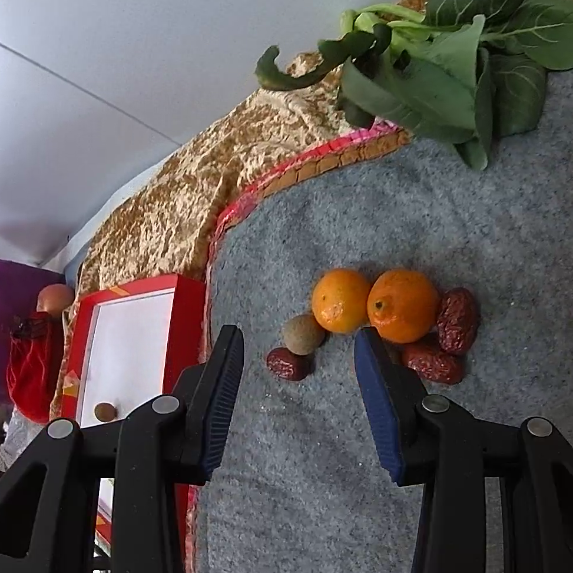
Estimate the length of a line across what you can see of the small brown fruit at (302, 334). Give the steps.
Real size ≈ 2.2 cm
Edge pixels: (288, 320), (316, 348)
Size in pixels = √((316 − 288)² + (348 − 320)²) = 40 px
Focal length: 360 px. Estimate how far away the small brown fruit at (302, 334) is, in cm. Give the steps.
Distance from the camera = focal length × real size ÷ size in pixels = 360 × 2.2 ÷ 40 = 19.8 cm
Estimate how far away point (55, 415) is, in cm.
36.1
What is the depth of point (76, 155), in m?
0.433
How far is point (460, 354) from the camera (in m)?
0.146
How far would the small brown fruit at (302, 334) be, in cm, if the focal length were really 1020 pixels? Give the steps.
Distance from the camera = focal length × real size ÷ size in pixels = 1020 × 2.2 ÷ 40 = 56.1 cm
